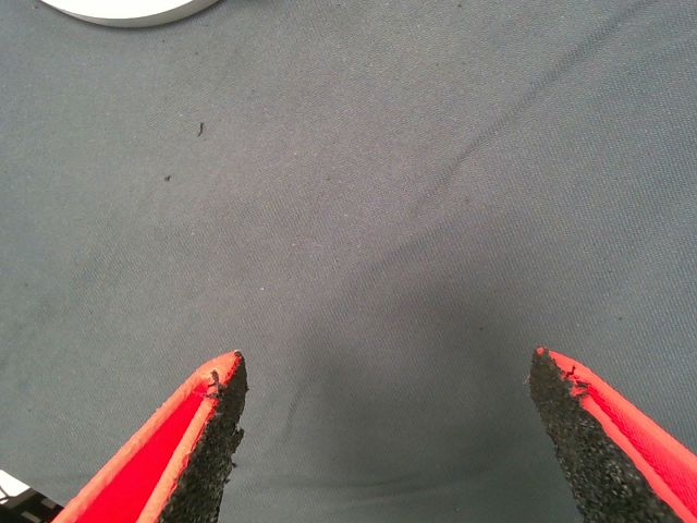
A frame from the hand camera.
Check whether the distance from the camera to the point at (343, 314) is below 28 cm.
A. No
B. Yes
B.
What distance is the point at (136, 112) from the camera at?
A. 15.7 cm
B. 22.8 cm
A.
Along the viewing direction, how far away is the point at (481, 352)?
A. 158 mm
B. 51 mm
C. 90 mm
A.
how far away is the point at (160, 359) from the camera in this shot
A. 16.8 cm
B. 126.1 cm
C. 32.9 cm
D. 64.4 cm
A.
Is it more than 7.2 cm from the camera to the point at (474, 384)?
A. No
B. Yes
B.
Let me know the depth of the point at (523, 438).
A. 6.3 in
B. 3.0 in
A.
